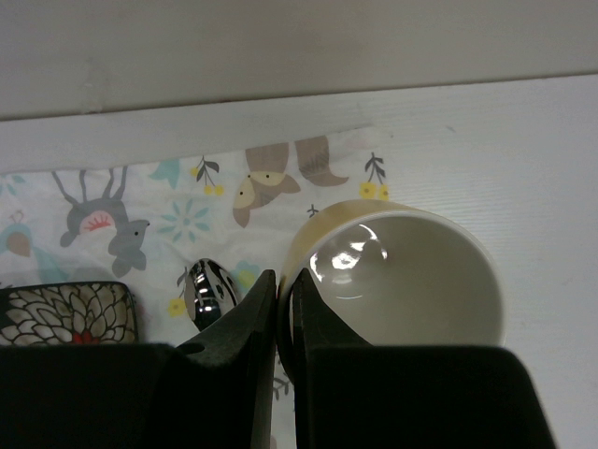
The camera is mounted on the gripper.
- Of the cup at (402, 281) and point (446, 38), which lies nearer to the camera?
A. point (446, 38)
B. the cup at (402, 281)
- B. the cup at (402, 281)
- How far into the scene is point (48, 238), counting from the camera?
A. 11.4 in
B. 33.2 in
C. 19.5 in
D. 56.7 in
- A. 11.4 in
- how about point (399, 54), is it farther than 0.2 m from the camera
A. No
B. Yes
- B. Yes
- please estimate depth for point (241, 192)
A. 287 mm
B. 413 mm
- A. 287 mm
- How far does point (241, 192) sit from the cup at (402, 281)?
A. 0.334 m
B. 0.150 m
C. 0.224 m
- B. 0.150 m
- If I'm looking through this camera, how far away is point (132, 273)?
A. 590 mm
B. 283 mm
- B. 283 mm
